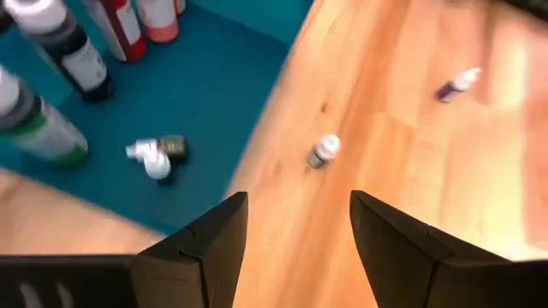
The width of the small white-capped bottle at [324, 152] is 2 cm.
Comparing the black-labelled bottle at [44, 18] and the small white-capped bottle at [324, 152], the more distant object is the small white-capped bottle.
The distance of the black-labelled bottle at [44, 18] from the small white-capped bottle at [324, 152] is about 22 cm.
